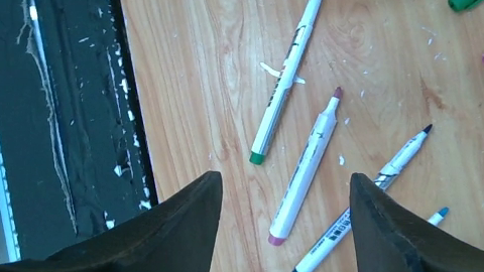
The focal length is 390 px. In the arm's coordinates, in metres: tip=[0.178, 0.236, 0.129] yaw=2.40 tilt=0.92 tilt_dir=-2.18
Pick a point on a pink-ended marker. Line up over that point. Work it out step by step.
Pink-ended marker: pixel (307, 169)
Going straight down, the gripper lands at: (318, 167)
Offset right in the picture: about -0.007 m
Offset up in the picture: about -0.001 m
Picture right, in the arm's axes = (cos(yaw), sin(yaw)) = (cos(2.40), sin(2.40)) = (-0.737, 0.675)
Picture up, in the arm's axes = (-sin(yaw), cos(yaw)) = (-0.675, -0.737)
Move = offset right * picture right + offset up * picture up = -0.007 * (-0.737, 0.675) + (-0.001) * (-0.675, -0.737) = (0.006, -0.004) m
New position = tip + move = (0.178, 0.236) + (0.006, -0.004) = (0.184, 0.232) m
Distance to move = sqrt(0.006^2 + (-0.004)^2) = 0.007 m
Lined up before moving (within 0.02 m)? 0.007 < 0.02, so yes
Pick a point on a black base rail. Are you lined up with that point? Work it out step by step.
Black base rail: pixel (52, 74)
Going straight down, the gripper lands at: (318, 167)
Offset right in the picture: about -0.209 m
Offset up in the picture: about 0.069 m
Picture right, in the arm's axes = (cos(yaw), sin(yaw)) = (cos(2.40), sin(2.40)) = (-0.737, 0.675)
Picture up, in the arm's axes = (-sin(yaw), cos(yaw)) = (-0.675, -0.737)
Move = offset right * picture right + offset up * picture up = -0.209 * (-0.737, 0.675) + 0.069 * (-0.675, -0.737) = (0.107, -0.192) m
New position = tip + move = (0.178, 0.236) + (0.107, -0.192) = (0.285, 0.044) m
Distance to move = sqrt(0.107^2 + (-0.192)^2) = 0.220 m
Lined up (within 0.02 m)? 0.220 >= 0.02, so no
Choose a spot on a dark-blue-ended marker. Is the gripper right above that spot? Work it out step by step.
Dark-blue-ended marker: pixel (331, 237)
Going straight down, the gripper lands at: (318, 167)
Offset right in the picture: about 0.009 m
Offset up in the picture: about -0.044 m
Picture right, in the arm's axes = (cos(yaw), sin(yaw)) = (cos(2.40), sin(2.40)) = (-0.737, 0.675)
Picture up, in the arm's axes = (-sin(yaw), cos(yaw)) = (-0.675, -0.737)
Move = offset right * picture right + offset up * picture up = 0.009 * (-0.737, 0.675) + (-0.044) * (-0.675, -0.737) = (0.023, 0.039) m
New position = tip + move = (0.178, 0.236) + (0.023, 0.039) = (0.201, 0.275) m
Distance to move = sqrt(0.023^2 + 0.039^2) = 0.045 m
Lined up (within 0.02 m)? 0.045 >= 0.02, so no
